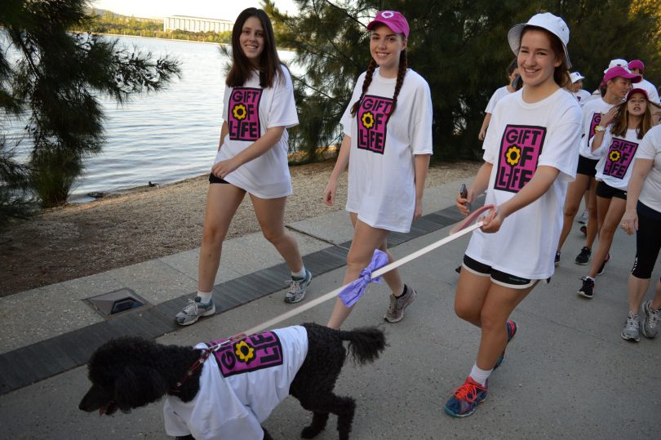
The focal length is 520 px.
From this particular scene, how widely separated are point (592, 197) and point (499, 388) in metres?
3.00

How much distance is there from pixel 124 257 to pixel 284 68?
104 inches

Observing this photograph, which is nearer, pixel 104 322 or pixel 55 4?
pixel 104 322

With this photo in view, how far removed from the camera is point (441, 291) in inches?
180

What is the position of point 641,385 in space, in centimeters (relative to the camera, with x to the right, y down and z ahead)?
(202, 107, 335)

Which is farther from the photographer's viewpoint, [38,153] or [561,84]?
[38,153]

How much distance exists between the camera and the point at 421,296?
14.6 feet

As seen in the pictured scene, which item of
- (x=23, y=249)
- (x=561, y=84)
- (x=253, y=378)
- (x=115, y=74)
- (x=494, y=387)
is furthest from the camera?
(x=115, y=74)

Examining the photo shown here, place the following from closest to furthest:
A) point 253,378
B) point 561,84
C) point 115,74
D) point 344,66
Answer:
point 253,378 < point 561,84 < point 115,74 < point 344,66

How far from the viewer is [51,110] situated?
6117mm

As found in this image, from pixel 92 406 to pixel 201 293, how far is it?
1.81 metres

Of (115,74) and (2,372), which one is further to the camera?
(115,74)

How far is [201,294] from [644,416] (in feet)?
9.66

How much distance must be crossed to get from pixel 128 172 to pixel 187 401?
483 inches

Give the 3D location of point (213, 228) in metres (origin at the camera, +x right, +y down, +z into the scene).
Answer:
(-0.84, 0.06, 3.70)

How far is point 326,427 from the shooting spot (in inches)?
111

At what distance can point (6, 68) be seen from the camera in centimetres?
543

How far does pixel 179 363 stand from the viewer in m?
2.07

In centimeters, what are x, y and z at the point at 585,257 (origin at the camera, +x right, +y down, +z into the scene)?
(268, 39, 543)

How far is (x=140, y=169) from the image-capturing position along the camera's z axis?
44.9ft

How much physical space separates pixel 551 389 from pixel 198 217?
484 cm

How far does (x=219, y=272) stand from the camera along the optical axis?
15.2 ft

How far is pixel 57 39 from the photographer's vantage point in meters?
5.94
